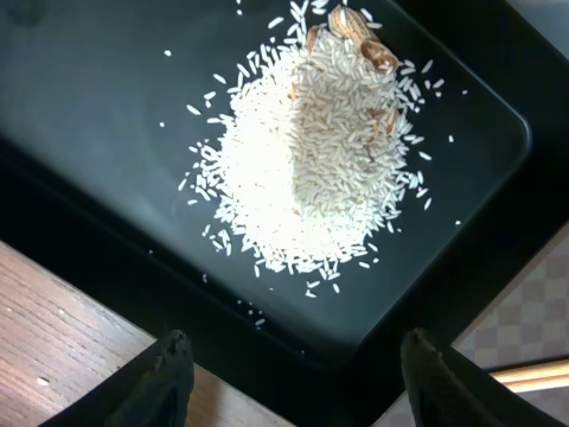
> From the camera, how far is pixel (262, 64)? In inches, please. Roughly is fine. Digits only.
7
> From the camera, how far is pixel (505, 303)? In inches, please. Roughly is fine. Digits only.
8
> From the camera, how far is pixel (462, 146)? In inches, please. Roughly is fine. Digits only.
7
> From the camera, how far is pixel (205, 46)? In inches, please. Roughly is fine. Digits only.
7
